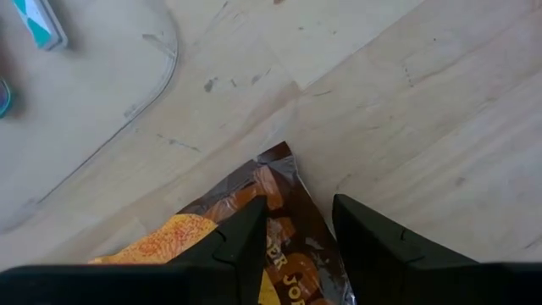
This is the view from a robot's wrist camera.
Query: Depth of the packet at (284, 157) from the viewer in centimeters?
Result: 10.3 cm
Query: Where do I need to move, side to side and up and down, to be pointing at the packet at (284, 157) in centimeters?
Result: 0.6 cm to the left, then 1.9 cm up
